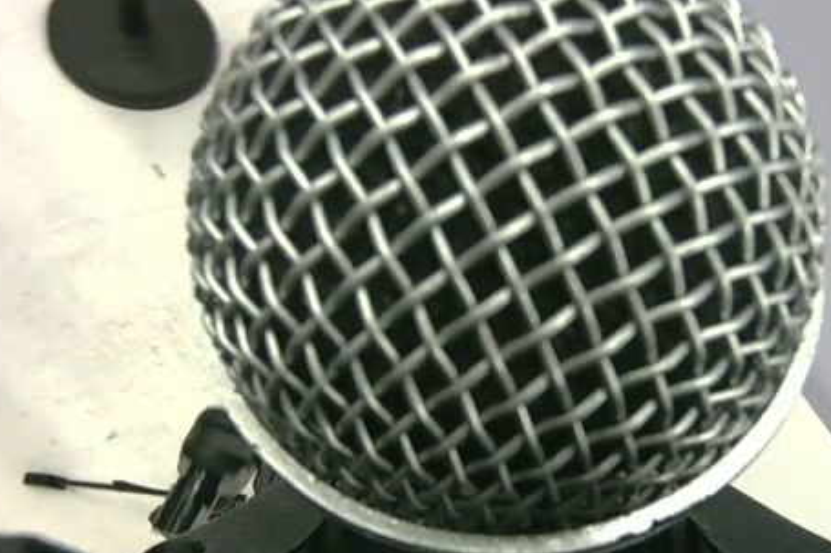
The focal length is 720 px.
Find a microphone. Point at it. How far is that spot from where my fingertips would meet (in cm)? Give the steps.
Where the fingertips would meet: pixel (509, 422), depth ≈ 14.9 cm
Microphone: pixel (504, 198), depth ≈ 5.9 cm
Ahead = object depth - fingertip depth = 5.9 - 14.9 = -9.0 cm
Right of the fingertips ≈ 0.1 cm
Down from the fingertips ≈ -3.0 cm
Straight-line distance = sqrt(ahead^2 + right^2 + down^2) = sqrt((-9.0)^2 + 0.1^2 + (-3.0)^2) = 9.5 cm
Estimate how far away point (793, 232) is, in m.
0.07
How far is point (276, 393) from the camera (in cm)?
6.8
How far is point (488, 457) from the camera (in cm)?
6.5
